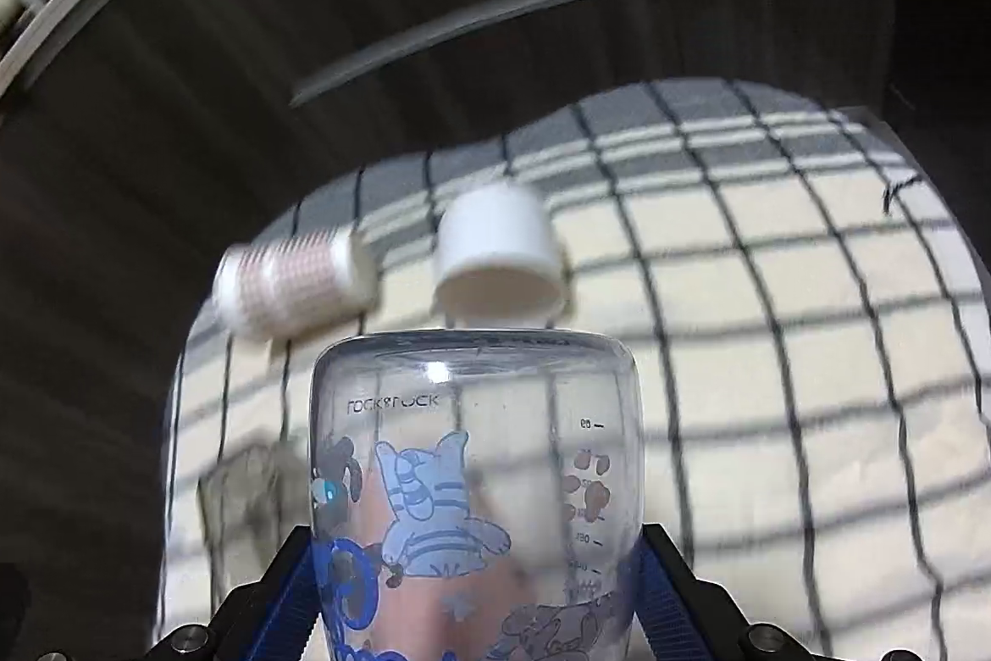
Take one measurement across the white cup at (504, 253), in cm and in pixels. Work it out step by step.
Actual span ~ 6.3 cm
Opposite edges: (435, 256), (562, 252)
Span in pixels = sqrt((562 - 435)**2 + (256 - 252)**2) = 127 px
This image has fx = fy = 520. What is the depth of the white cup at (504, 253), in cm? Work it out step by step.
Distance from the camera = focal length * actual span / span in pixels = 520 * 6.3 / 127 = 25.8 cm
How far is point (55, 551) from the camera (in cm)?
52.8
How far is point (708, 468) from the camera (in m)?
0.23
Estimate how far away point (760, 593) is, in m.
0.20
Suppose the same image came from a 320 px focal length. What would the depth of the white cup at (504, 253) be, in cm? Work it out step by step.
Distance from the camera = focal length * actual span / span in pixels = 320 * 6.3 / 127 = 15.9 cm
